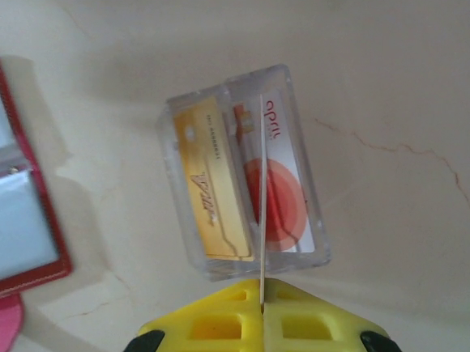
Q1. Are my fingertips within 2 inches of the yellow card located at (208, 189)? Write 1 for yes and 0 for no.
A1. 0

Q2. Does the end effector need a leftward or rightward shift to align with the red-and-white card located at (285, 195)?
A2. Right.

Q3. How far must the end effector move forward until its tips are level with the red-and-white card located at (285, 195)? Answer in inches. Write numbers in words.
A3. Three inches.

